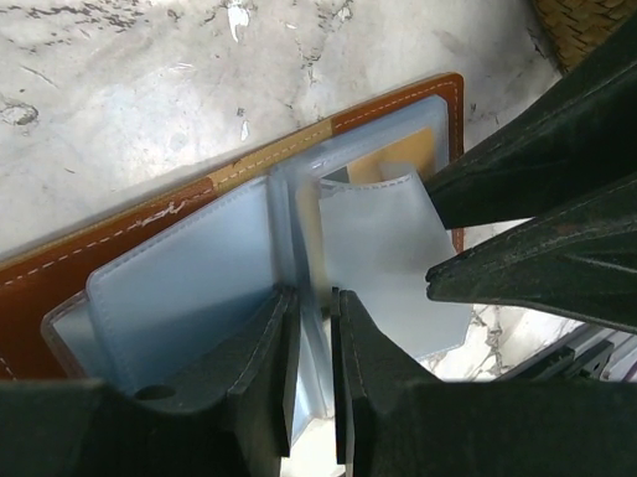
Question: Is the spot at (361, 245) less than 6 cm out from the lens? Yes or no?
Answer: No.

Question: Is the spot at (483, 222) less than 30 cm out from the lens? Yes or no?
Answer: Yes.

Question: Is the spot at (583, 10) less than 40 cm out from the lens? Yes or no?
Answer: Yes.

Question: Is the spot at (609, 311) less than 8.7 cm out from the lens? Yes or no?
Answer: No.

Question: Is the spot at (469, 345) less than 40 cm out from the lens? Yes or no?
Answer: Yes.

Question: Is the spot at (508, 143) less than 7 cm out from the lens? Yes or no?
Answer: No.

